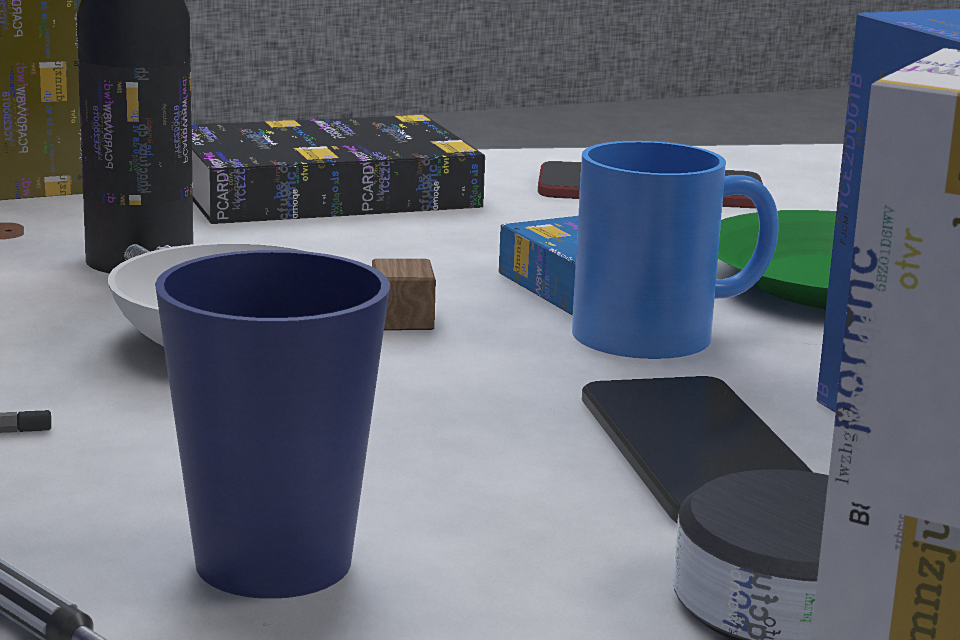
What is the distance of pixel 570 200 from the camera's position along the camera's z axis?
1.154 metres

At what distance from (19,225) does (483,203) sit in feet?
0.946

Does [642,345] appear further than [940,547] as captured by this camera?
Yes

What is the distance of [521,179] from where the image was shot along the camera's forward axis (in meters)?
1.202

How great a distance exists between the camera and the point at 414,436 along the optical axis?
0.766 metres

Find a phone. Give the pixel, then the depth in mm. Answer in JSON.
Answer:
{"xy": [685, 433], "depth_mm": 759}

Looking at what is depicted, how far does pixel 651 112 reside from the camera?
4.671 meters

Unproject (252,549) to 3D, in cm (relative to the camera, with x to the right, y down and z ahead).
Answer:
(-7.9, 8.0, 61.2)

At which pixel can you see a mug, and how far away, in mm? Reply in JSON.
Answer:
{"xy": [657, 247], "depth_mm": 852}

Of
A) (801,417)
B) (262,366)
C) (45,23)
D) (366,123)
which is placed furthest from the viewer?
(366,123)

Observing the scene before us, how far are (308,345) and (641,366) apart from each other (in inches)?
12.18

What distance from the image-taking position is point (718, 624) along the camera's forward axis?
60.2cm

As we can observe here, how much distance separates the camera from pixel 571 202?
1.149 meters

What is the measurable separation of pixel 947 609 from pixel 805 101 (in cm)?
453.7

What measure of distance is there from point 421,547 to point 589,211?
25.7cm

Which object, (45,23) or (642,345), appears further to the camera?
(45,23)

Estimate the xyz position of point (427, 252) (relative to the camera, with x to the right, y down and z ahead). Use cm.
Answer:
(-3.1, -3.9, 103.0)

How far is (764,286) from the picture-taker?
0.969 meters

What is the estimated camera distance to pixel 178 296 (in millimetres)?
625
